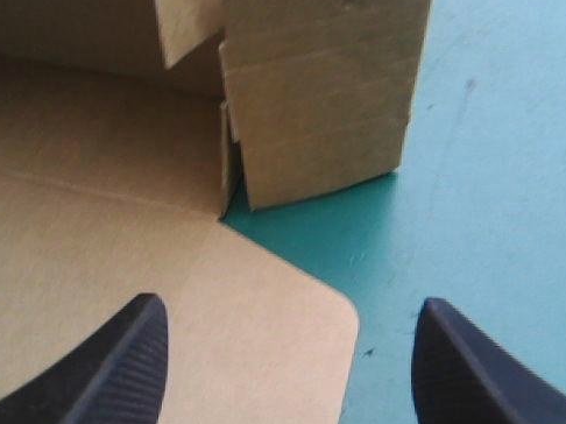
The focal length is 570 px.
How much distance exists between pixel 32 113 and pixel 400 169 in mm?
260

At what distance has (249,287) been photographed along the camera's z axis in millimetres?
326

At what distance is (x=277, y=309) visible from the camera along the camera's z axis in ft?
1.042

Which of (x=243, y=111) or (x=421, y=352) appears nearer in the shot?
(x=421, y=352)

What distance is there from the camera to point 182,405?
290mm

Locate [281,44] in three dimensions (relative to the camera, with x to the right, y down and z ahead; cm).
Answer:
(-0.1, -7.5, 25.4)

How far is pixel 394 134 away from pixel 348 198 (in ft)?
0.171

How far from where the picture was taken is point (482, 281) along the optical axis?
32.3cm

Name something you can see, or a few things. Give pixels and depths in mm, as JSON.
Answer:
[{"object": "teal-green cover", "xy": [542, 107], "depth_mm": 393}]

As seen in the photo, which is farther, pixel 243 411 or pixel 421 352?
pixel 243 411

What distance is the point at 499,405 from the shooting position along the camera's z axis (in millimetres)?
81

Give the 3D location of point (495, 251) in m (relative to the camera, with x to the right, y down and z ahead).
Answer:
(0.122, 0.022, 0.333)

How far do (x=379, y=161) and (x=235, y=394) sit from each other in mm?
156

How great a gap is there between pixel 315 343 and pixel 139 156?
173 mm

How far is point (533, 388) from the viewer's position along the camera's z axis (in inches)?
3.42

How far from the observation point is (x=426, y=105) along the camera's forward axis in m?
0.401

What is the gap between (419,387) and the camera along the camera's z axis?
0.382ft

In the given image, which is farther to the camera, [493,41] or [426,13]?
[493,41]
